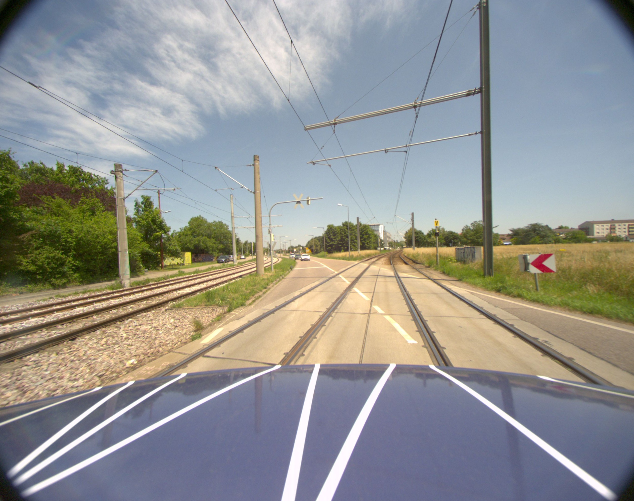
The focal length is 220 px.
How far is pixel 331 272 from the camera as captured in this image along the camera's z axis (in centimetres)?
1894

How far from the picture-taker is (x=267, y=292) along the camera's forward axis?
9.02 meters

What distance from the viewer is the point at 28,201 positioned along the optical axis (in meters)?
18.4

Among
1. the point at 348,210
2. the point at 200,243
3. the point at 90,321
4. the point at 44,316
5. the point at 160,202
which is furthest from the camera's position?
the point at 200,243

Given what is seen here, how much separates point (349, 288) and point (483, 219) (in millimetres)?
6071

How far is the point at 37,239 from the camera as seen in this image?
14503mm

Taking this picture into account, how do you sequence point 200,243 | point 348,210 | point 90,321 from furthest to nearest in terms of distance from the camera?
point 200,243, point 348,210, point 90,321

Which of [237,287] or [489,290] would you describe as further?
[237,287]

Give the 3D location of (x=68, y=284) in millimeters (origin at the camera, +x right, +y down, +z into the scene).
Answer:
(-17764, 2231, 15852)

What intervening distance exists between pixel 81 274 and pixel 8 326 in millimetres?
14449

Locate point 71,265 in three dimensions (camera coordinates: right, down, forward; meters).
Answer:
(-18.11, 0.94, 16.35)

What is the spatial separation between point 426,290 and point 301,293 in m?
5.22

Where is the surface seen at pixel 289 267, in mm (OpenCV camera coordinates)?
(-2651, 1342, 20515)

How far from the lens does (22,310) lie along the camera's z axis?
8.54 m

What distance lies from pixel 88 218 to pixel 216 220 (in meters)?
54.6

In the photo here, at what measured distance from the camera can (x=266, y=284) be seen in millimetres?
10568

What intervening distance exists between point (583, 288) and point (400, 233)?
72.8 meters

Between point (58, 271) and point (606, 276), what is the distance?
1059 inches

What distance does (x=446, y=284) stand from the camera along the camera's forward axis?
1080cm

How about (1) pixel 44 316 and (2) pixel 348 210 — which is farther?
(2) pixel 348 210

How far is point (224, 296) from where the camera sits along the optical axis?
7.96 metres

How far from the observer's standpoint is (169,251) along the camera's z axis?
94.1 feet

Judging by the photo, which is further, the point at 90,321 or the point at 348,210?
the point at 348,210
